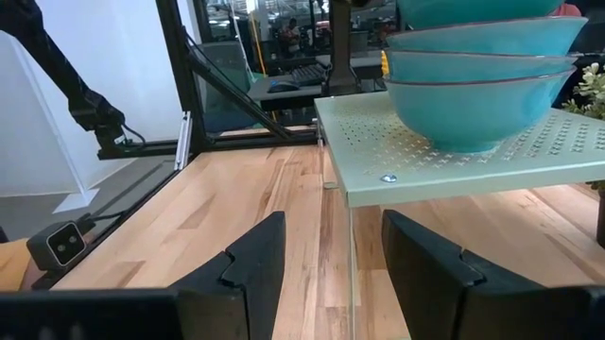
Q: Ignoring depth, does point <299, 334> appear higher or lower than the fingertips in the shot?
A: Lower.
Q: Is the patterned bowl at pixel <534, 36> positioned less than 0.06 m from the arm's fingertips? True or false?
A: False.
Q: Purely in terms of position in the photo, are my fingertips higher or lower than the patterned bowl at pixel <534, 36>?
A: Lower.
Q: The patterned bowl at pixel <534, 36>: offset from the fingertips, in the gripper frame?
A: Right: 0.107 m, then up: 0.066 m, then forward: 0.079 m.
